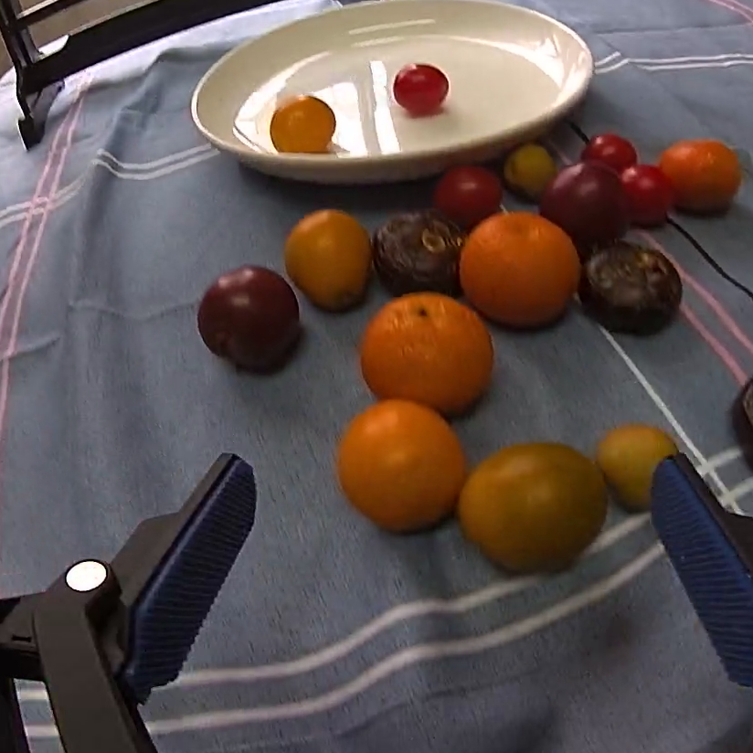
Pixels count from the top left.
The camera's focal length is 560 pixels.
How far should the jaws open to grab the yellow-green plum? It's about 1.5 inches across.
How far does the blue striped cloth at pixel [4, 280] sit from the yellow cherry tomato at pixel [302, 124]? About 8.0 inches apart.
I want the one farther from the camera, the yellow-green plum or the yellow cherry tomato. The yellow cherry tomato is the farther one.
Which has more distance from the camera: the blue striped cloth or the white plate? I'd go with the white plate.
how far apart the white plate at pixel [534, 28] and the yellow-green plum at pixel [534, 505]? I'd say 13.8 inches.
